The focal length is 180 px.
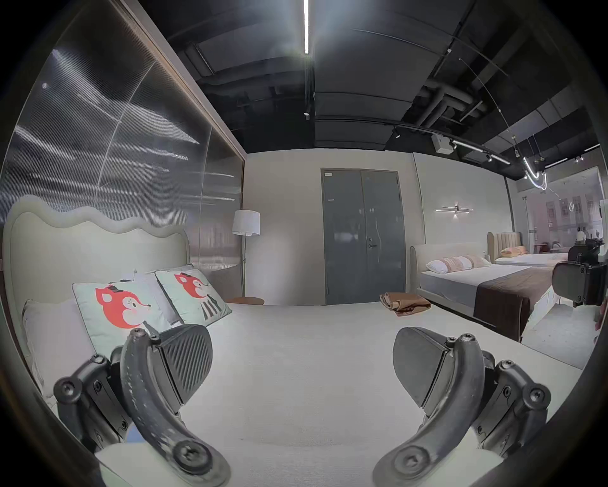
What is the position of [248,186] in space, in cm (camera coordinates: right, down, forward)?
(-100.8, -101.9, 301.9)

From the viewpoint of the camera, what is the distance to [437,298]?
202.2 centimetres

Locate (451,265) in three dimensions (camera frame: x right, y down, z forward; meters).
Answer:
(2.310, 0.354, 2.210)

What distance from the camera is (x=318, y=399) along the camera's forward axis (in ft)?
1.242

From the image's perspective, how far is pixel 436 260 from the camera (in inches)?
96.31

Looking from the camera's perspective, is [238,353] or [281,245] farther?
[281,245]

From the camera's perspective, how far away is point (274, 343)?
734 mm

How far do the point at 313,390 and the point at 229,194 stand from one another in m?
2.676

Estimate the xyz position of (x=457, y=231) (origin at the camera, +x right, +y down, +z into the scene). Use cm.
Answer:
(309.0, -23.0, 277.4)

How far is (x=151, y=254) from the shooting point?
3.131 feet

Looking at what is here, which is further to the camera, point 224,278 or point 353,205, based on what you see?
point 353,205

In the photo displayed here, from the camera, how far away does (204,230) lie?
184.5cm

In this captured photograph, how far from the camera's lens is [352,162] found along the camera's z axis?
2.952 m

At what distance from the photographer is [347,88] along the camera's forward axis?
1.577 m

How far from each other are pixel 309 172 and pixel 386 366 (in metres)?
2.989

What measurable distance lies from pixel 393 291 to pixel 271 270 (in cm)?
214.1

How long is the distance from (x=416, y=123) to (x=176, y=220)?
4.315 metres

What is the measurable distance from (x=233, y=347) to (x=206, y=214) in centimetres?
167.2

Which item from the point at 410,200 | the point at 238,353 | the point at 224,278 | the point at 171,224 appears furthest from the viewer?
the point at 410,200

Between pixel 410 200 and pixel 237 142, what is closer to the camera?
pixel 237 142

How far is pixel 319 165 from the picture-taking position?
2.977 m

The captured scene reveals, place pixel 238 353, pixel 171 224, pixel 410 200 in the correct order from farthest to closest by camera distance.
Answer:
pixel 410 200 > pixel 171 224 > pixel 238 353

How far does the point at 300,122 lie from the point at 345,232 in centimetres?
231.7
